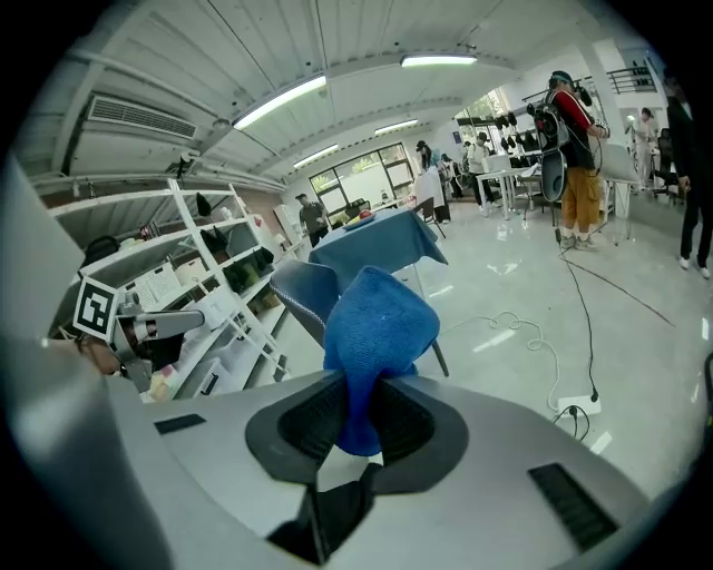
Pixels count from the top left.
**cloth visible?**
Yes

